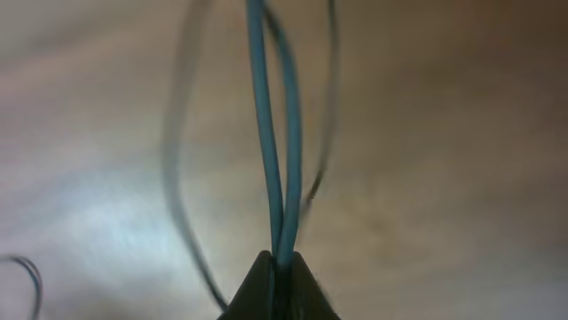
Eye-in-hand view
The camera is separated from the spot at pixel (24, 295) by 13.0 inches.
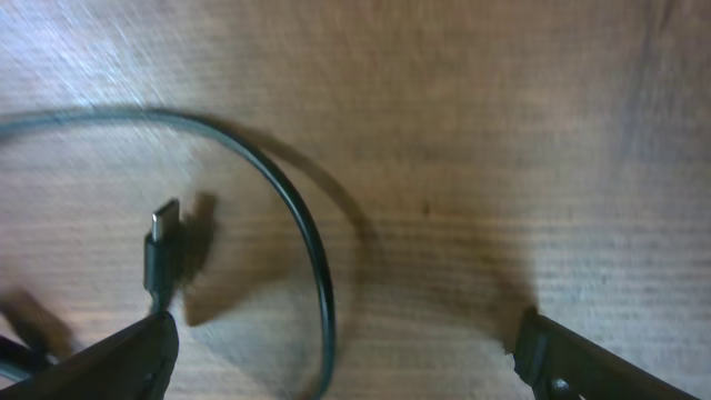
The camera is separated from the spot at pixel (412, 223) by 3.4 inches.
